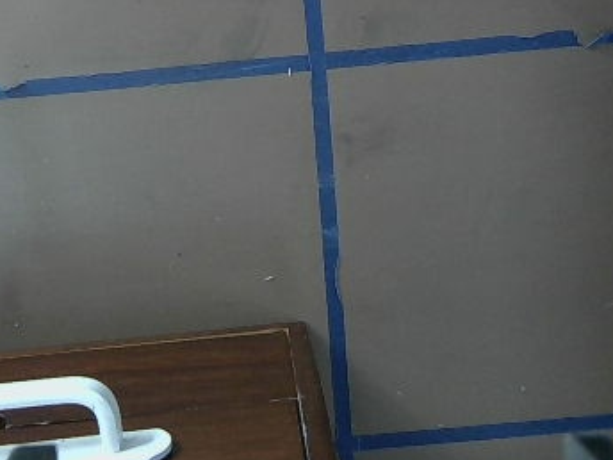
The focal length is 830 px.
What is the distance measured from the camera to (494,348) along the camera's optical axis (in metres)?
0.525

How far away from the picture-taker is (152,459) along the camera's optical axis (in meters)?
0.343

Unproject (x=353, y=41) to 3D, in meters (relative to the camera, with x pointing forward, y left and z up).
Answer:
(0.480, -0.028, 0.110)

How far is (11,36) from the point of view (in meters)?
0.465

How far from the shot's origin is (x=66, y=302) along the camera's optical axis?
0.501 metres

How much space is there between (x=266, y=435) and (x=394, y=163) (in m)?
0.198

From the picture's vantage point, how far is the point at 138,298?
1.650 ft

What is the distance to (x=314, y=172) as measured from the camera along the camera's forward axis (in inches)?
19.47

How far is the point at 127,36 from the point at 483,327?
0.277 m

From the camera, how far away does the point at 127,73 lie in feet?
1.556

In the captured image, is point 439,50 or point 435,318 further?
point 435,318

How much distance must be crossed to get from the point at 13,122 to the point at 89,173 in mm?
54

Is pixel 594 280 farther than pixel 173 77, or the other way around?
pixel 594 280

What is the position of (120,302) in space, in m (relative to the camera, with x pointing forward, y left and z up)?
(0.503, 0.113, -0.044)

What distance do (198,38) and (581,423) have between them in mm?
334

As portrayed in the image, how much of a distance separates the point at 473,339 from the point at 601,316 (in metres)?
0.079

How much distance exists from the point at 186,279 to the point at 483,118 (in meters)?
0.202

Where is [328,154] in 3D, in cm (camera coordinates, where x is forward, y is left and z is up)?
(49.3, -1.3, 4.5)

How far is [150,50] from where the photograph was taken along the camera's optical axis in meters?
0.473

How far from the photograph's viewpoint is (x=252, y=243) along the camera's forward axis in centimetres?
50.1
